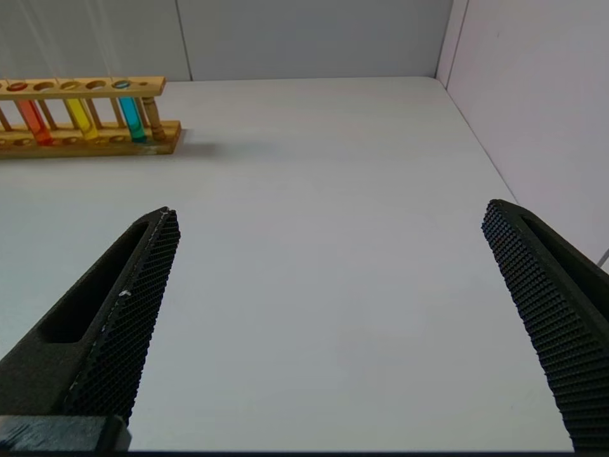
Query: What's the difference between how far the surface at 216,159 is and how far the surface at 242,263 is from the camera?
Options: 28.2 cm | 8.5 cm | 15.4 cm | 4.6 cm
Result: 15.4 cm
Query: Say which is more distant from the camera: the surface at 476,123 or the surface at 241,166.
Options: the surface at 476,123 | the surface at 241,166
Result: the surface at 476,123
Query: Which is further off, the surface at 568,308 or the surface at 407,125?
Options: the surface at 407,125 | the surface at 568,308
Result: the surface at 407,125
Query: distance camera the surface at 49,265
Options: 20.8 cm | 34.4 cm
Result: 34.4 cm
